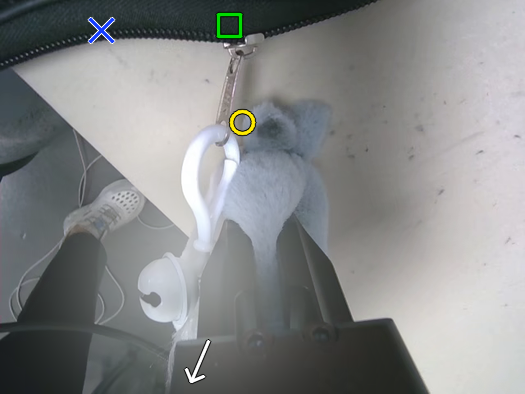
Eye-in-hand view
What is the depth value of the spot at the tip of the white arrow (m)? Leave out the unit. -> 0.061
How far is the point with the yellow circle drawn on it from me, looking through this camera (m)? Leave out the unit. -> 0.138
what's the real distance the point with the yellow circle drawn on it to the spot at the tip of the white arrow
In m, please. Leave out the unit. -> 0.102
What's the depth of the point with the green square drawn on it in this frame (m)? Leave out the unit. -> 0.119
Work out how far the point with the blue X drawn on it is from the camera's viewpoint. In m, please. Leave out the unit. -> 0.120
